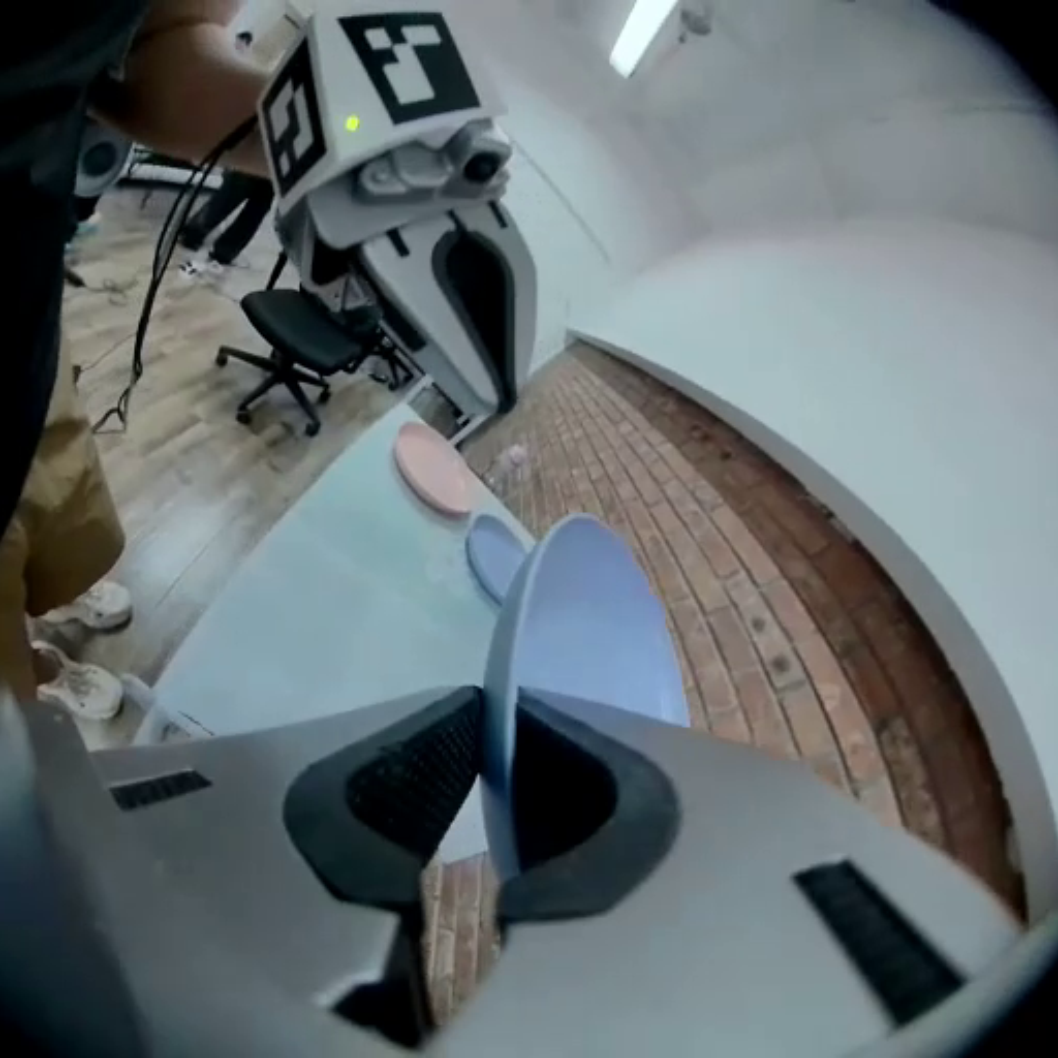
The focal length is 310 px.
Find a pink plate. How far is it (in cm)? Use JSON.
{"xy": [426, 474], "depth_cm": 67.7}
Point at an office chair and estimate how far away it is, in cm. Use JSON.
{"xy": [308, 341], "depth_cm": 105.3}
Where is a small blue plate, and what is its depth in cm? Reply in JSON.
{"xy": [494, 556], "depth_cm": 76.3}
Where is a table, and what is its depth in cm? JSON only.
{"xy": [321, 602], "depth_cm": 36.1}
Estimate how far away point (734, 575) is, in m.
0.531
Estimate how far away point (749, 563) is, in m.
0.523
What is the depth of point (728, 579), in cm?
53.7
